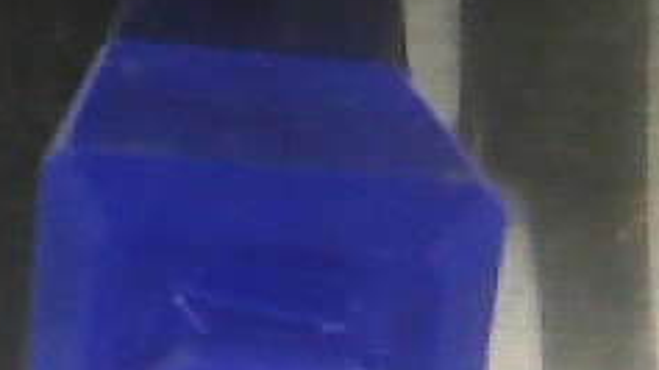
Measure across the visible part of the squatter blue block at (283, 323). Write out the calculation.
Real span: about 4.4 cm
Endpoints: (35, 302), (483, 341)
Apparent span = sqrt((483 - 35)^2 + (341 - 302)^2) = 450 px
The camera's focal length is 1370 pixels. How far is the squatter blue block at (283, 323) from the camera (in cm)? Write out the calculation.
Depth = focal length * real span / apparent span = 1370 * 4.4 / 450 = 13.4 cm
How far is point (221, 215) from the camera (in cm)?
13.2
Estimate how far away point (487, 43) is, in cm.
20.1
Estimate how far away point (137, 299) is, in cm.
13.3
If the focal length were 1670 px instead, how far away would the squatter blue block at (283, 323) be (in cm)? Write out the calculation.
Depth = focal length * real span / apparent span = 1670 * 4.4 / 450 = 16.3 cm
